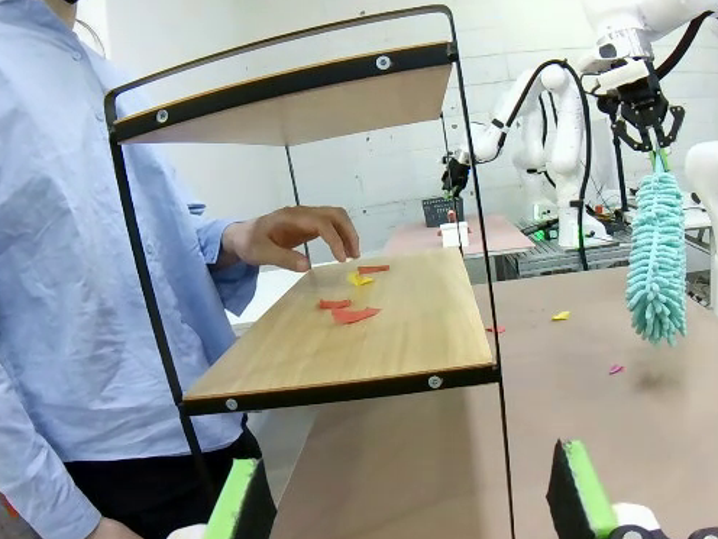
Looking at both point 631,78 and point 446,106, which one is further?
point 446,106

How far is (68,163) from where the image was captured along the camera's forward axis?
0.44 meters

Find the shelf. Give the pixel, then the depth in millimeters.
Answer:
(353, 332), 390 millimeters

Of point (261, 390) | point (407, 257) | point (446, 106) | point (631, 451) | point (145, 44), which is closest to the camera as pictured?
point (261, 390)

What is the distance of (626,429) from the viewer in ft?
1.50

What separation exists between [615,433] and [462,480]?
6.45 inches

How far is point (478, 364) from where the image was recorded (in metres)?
0.29

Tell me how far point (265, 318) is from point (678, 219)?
50.8 centimetres

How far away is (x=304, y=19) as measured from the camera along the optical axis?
347.4 cm

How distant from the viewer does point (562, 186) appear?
192.9 cm

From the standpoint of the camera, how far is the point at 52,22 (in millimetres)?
465

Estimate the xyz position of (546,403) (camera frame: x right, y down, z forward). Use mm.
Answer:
(209, 147, 545)

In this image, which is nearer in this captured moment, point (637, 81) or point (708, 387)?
point (708, 387)

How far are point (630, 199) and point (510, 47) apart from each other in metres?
1.61

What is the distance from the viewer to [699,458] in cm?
37.9

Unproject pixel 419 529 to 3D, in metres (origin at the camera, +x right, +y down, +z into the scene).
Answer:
(0.048, 0.208, 0.383)

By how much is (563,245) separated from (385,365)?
6.007 ft

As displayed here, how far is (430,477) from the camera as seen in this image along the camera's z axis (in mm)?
454
